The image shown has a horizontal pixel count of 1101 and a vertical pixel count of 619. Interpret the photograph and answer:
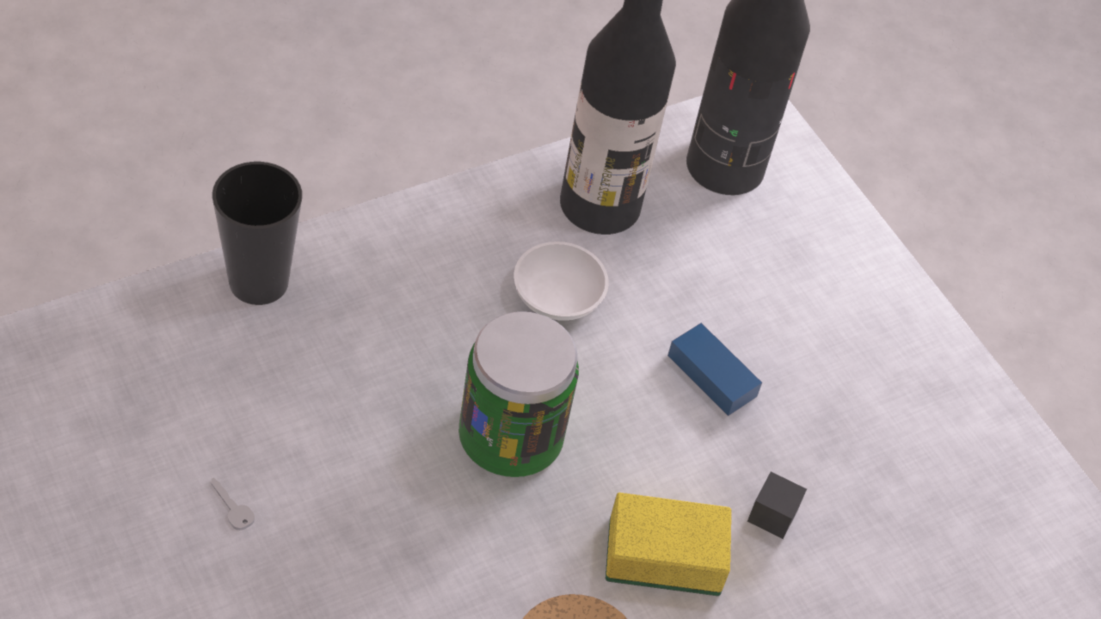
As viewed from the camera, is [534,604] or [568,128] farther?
[568,128]

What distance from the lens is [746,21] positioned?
5.023 ft

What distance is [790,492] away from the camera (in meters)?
1.447

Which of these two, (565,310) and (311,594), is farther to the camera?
(565,310)

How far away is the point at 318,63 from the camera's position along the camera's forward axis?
2.633 meters

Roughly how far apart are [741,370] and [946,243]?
1116mm

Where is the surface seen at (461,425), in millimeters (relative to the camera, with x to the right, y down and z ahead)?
(-72, 95, 1458)

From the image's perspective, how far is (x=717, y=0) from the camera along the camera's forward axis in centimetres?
281.8

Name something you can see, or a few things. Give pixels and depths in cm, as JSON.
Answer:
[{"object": "sponge", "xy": [668, 544], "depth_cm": 139.5}, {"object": "cube", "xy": [777, 505], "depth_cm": 143.8}]

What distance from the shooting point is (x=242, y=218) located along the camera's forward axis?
1524mm

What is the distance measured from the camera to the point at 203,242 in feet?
7.887

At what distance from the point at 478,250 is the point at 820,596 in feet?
1.419

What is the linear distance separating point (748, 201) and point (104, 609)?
0.697 metres

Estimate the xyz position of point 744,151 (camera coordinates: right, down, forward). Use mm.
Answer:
(176, -143, 1634)

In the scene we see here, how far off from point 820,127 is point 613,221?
112.4cm

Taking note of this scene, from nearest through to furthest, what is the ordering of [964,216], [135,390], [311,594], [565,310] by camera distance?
[311,594]
[135,390]
[565,310]
[964,216]

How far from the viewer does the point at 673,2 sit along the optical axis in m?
2.804

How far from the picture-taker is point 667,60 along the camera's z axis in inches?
58.74
